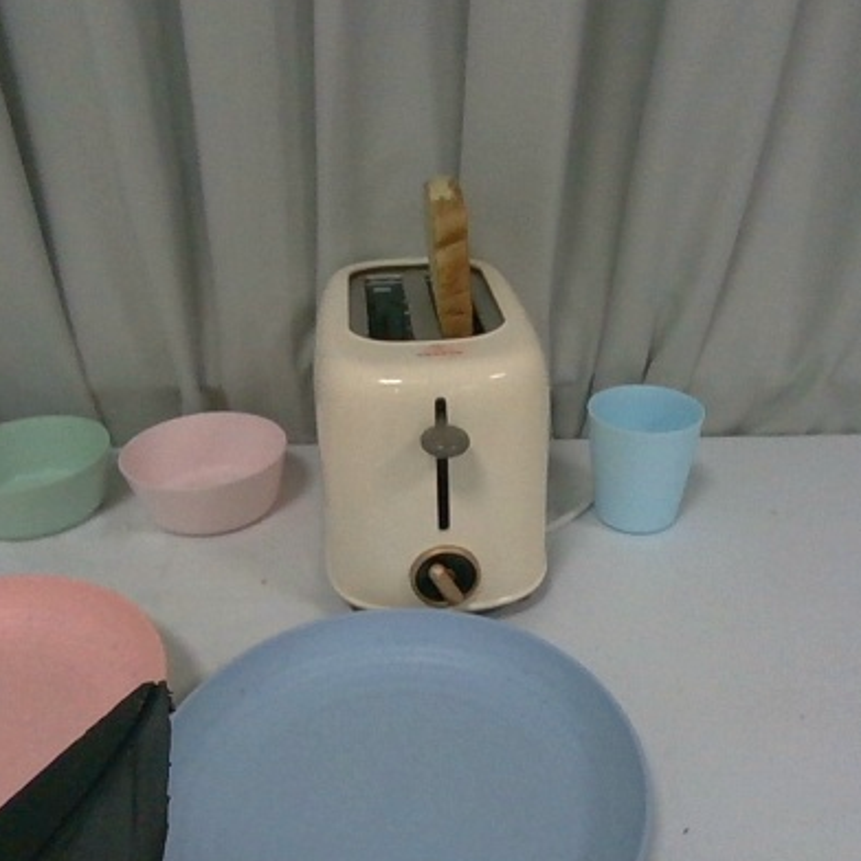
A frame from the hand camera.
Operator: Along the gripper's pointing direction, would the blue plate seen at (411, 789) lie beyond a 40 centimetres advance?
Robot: No.
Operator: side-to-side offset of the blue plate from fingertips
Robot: Left: 1.3 centimetres.
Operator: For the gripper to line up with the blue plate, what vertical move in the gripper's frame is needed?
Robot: Down: 25.8 centimetres.
